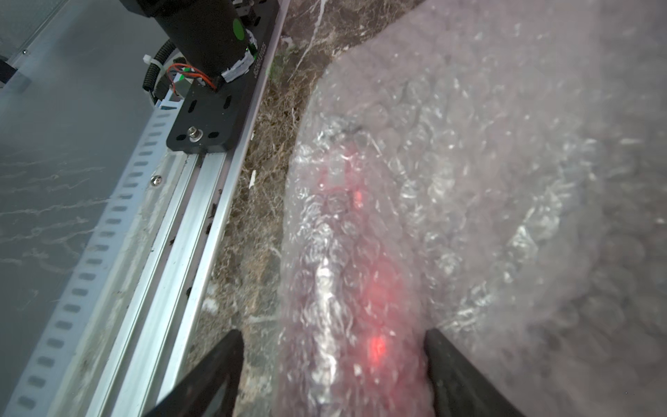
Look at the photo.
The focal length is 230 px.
- distant one of point (85, 370), point (253, 401): point (85, 370)
- point (139, 264) depth value (meters): 0.179
- point (227, 99) distance to camera (meters): 0.216
- point (319, 396) → point (433, 360) length (meters): 0.042
